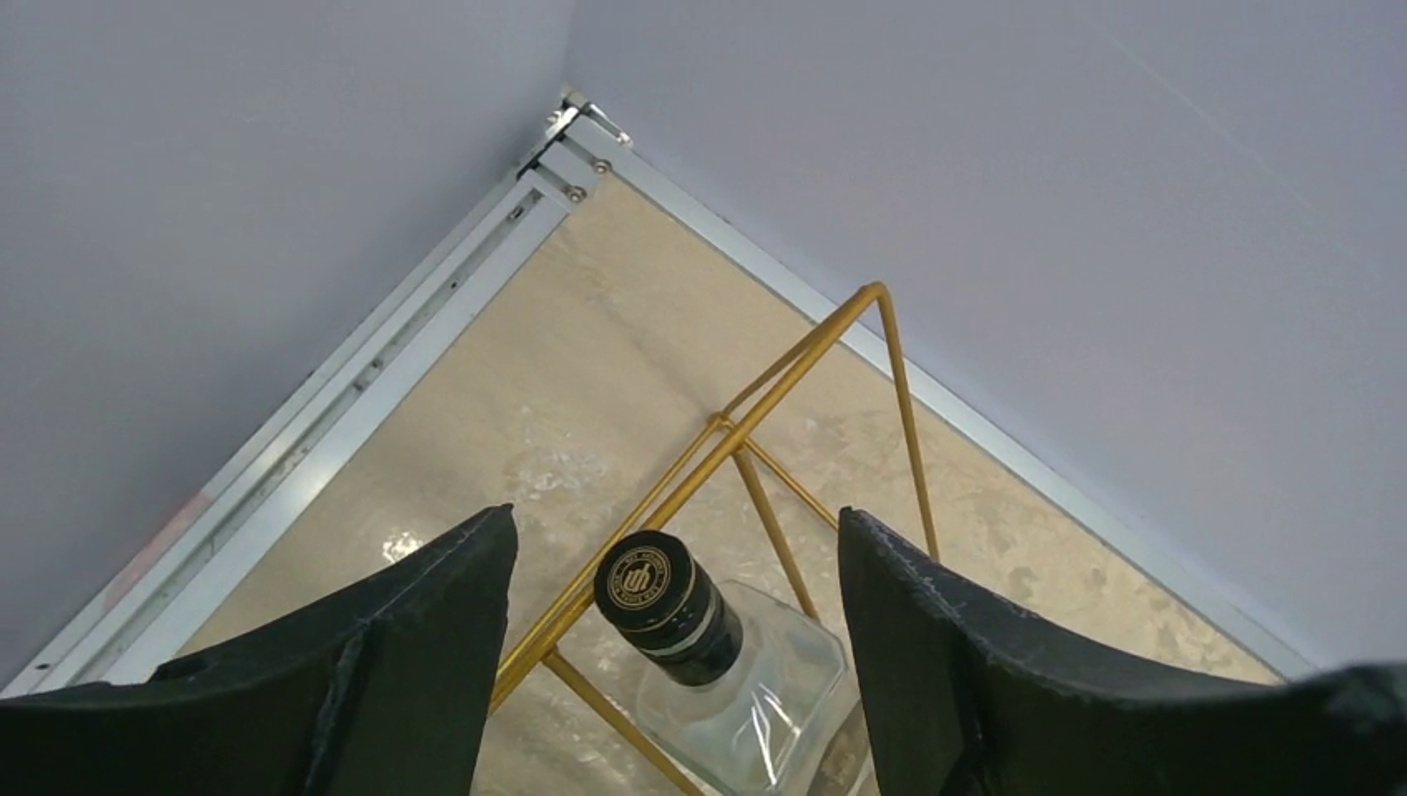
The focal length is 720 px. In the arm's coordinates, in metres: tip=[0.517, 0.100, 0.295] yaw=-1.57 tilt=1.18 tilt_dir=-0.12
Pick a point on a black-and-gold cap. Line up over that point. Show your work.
Black-and-gold cap: pixel (661, 604)
Spot straight below the gripper: (630, 549)
Offset right in the picture ≈ 0.007 m
Offset up in the picture ≈ -0.014 m
Picture right, in the arm's axes = (cos(yaw), sin(yaw)) = (cos(-1.57), sin(-1.57)) = (0.001, -1.000)
Picture up, in the arm's axes = (-sin(yaw), cos(yaw)) = (1.000, 0.001)
Move = offset right × picture right + offset up × picture up = 0.007 × (0.001, -1.000) + (-0.014) × (1.000, 0.001) = (-0.014, -0.007) m
Target = tip + move = (0.517, 0.100) + (-0.014, -0.007) = (0.503, 0.093) m
Distance to move = √((-0.014)² + (-0.007)²) = 0.016 m
Lined up to begin with (within 0.02 m)? 0.016 < 0.02, so yes
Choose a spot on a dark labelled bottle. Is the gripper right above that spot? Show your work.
Dark labelled bottle: pixel (749, 712)
Spot straight below the gripper: (630, 549)
Offset right in the picture ≈ 0.049 m
Offset up in the picture ≈ -0.046 m
Picture right, in the arm's axes = (cos(yaw), sin(yaw)) = (cos(-1.57), sin(-1.57)) = (0.001, -1.000)
Picture up, in the arm's axes = (-sin(yaw), cos(yaw)) = (1.000, 0.001)
Move = offset right × picture right + offset up × picture up = 0.049 × (0.001, -1.000) + (-0.046) × (1.000, 0.001) = (-0.046, -0.049) m
Target = tip + move = (0.517, 0.100) + (-0.046, -0.049) = (0.471, 0.051) m
Distance to move = √((-0.046)² + (-0.049)²) = 0.067 m
Lined up (within 0.02 m)? 0.067 ≥ 0.02, so no
